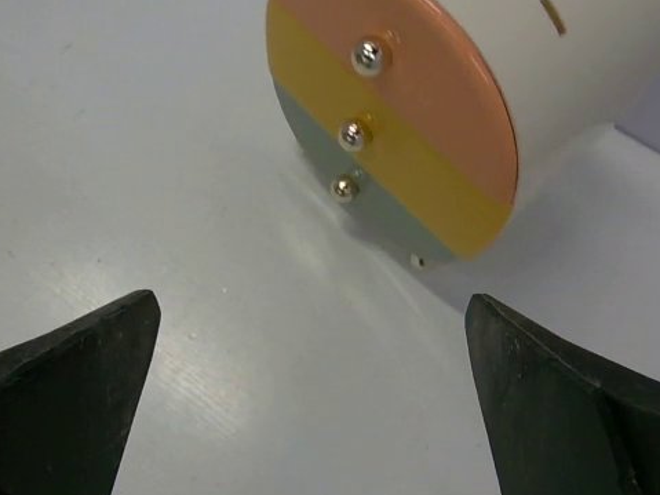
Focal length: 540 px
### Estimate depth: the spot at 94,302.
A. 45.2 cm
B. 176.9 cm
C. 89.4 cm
A

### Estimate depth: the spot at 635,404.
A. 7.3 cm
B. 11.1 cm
A

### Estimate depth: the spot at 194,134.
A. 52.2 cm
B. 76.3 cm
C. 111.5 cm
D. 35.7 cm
A

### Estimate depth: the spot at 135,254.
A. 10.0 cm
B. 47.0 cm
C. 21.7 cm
B

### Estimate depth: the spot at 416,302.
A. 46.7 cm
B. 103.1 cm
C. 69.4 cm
A

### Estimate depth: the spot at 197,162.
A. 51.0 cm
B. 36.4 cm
A

